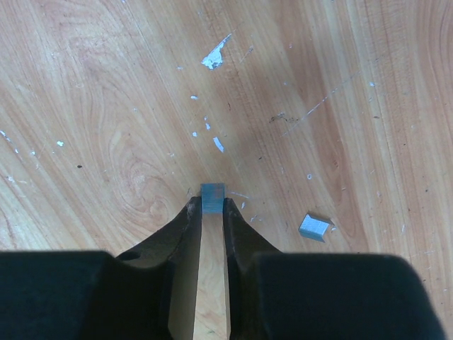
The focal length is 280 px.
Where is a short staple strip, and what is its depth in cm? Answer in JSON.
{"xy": [212, 193], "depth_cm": 15.1}
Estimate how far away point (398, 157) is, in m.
0.154
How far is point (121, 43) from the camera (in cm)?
12.3
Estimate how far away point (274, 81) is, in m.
0.134
